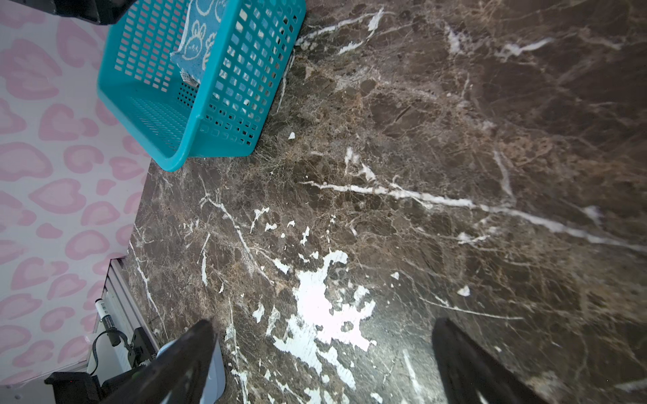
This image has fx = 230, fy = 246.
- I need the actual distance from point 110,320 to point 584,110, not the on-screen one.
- Approximately 31.7 inches
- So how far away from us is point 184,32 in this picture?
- Approximately 15.9 inches
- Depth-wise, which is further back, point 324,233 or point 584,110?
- Point 324,233
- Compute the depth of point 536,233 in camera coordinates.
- Approximately 6.1 inches
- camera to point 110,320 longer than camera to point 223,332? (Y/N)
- Y
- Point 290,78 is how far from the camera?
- Approximately 11.4 inches
